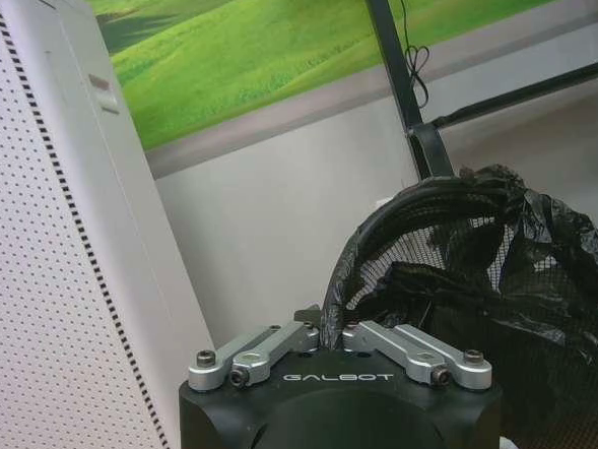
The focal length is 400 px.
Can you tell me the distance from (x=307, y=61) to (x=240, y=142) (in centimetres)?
28.4

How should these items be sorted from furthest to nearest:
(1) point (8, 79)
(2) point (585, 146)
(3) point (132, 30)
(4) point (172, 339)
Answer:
(3) point (132, 30) → (2) point (585, 146) → (4) point (172, 339) → (1) point (8, 79)

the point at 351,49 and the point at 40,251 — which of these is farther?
the point at 351,49

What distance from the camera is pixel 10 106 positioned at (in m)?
0.633

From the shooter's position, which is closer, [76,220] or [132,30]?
[76,220]

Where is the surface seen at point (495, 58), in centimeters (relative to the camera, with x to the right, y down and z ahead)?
(50.4, -42.4, 100.9)

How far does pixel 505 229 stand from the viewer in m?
0.252

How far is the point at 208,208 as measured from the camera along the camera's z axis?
116.0 centimetres

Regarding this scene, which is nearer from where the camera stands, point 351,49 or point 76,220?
point 76,220

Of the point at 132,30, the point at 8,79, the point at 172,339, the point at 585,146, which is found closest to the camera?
the point at 8,79

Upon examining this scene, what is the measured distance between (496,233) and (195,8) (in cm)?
109.4

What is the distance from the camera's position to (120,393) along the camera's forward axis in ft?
2.244

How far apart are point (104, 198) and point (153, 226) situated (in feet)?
0.535

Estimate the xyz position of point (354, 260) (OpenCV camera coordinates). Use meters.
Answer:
(0.029, 0.019, 0.209)

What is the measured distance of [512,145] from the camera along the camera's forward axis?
40.66 inches

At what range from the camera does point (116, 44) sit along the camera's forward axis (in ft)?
3.670

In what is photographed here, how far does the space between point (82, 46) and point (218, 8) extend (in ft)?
1.379

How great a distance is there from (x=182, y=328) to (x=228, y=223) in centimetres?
39.4

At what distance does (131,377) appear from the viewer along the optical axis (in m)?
0.679

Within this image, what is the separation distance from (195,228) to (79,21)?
57.5cm

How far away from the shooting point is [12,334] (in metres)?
0.685

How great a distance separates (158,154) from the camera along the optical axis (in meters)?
1.152

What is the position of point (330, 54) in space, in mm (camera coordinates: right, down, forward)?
(84, -449, 1056)
